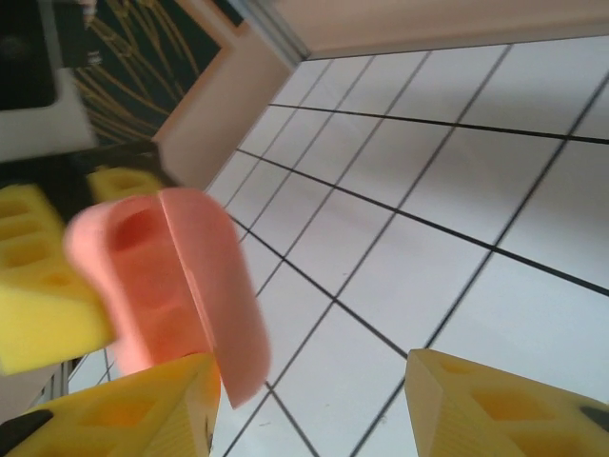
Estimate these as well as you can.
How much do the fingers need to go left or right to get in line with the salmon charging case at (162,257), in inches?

Left 1.5 inches

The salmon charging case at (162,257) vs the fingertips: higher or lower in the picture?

Higher

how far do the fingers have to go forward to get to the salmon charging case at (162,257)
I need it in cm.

1.2 centimetres

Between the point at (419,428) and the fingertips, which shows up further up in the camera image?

The fingertips

